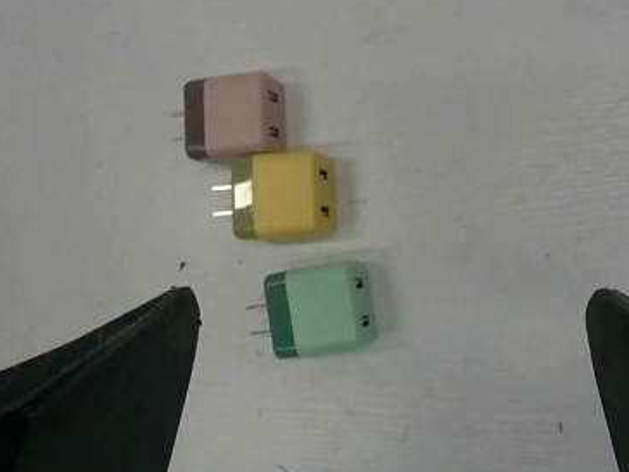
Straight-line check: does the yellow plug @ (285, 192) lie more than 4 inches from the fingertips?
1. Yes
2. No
1.
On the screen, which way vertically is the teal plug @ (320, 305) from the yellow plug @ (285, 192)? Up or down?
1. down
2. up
1.
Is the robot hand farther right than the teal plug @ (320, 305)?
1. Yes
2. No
1.
